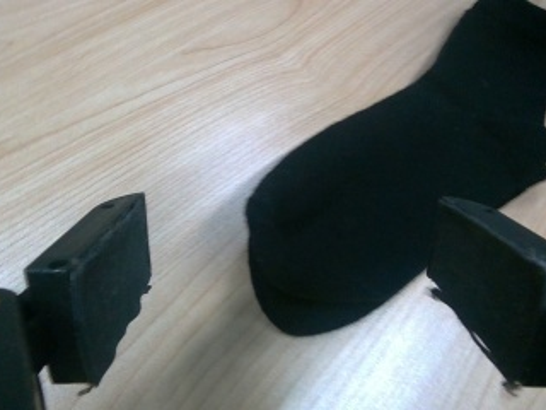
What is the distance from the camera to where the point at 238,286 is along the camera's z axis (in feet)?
0.508

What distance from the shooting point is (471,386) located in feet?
0.515

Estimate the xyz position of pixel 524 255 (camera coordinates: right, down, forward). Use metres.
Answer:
(0.046, 0.009, 0.069)

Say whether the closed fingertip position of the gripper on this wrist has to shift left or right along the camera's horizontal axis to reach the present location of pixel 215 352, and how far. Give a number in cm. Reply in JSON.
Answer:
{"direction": "left", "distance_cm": 2.6}

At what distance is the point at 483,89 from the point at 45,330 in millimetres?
267

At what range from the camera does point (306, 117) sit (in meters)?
0.205

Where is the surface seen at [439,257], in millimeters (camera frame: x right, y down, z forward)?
(42, 13, 95)

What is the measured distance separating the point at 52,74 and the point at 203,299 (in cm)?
14.0

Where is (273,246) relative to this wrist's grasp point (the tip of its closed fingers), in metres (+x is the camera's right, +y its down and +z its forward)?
(-0.004, 0.011, 0.049)

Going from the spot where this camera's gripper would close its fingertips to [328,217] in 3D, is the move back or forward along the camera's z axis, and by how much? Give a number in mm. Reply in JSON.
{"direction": "forward", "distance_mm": 60}

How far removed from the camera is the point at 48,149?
16.5cm

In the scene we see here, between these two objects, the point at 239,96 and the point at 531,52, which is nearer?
the point at 239,96

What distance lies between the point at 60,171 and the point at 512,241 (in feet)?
0.551

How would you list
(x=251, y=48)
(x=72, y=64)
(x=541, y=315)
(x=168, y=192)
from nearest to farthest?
1. (x=541, y=315)
2. (x=168, y=192)
3. (x=72, y=64)
4. (x=251, y=48)

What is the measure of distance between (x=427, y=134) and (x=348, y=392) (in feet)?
0.461

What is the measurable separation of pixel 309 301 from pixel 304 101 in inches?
4.42

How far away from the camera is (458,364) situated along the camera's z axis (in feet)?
0.524

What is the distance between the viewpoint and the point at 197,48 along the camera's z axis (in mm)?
212

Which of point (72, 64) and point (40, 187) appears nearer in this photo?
point (40, 187)

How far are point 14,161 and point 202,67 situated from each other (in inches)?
4.18

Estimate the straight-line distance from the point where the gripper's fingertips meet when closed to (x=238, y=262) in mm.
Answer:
53

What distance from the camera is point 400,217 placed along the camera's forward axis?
7.22 inches

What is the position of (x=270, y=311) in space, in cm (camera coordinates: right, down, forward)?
(-0.1, 4.4, 15.2)

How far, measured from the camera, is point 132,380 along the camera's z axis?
13.1 cm

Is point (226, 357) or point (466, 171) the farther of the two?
point (466, 171)

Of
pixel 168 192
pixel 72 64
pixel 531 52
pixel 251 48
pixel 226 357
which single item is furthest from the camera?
pixel 531 52

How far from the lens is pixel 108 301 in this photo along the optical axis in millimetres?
77
